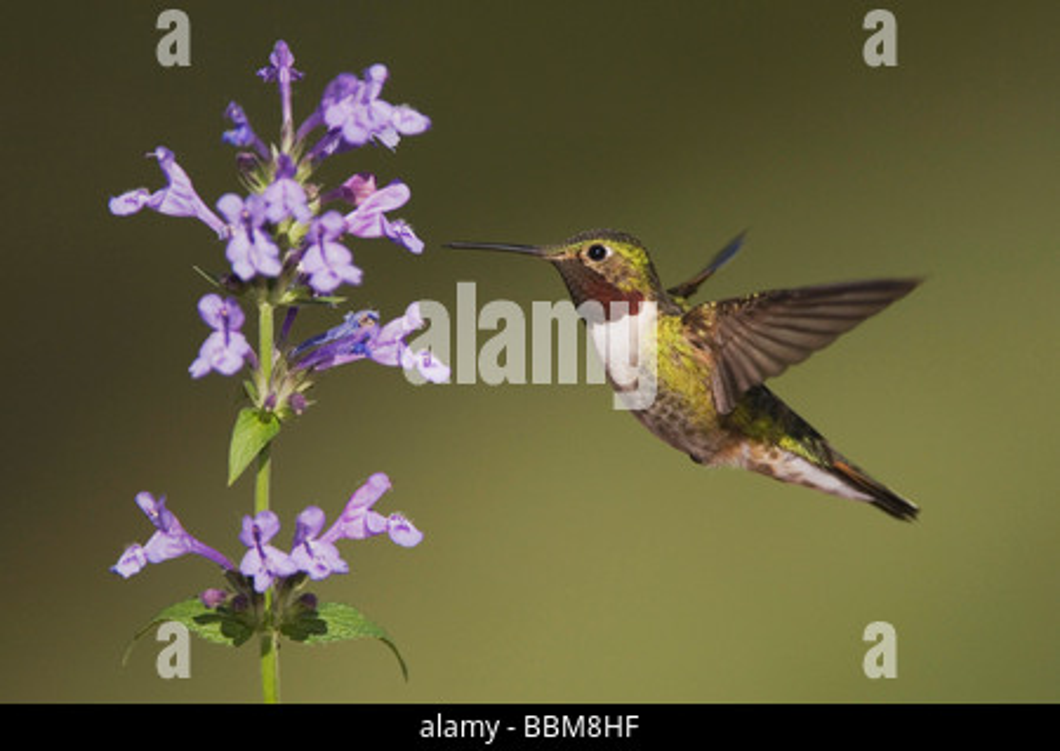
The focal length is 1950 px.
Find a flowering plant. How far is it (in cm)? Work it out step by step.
Pixel: (286, 370)
Edge pixels: (267, 700), (286, 45)
Span in the image = sqrt((286 - 267)^2 + (700 - 45)^2) = 655 px
Real span: about 10.1 cm
Distance from the camera = focal length * real span / span in the image = 1950 * 10.1 / 655 = 30.1 cm
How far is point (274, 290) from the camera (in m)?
0.298
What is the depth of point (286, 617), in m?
0.312
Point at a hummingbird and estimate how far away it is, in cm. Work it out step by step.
Pixel: (724, 356)
Edge pixels: (451, 243), (917, 507)
Span in the image = sqrt((917 - 451)^2 + (507 - 243)^2) = 536 px
Real span: about 10.2 cm
Distance from the camera = focal length * real span / span in the image = 1950 * 10.2 / 536 = 37.1 cm
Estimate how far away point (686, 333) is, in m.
0.370
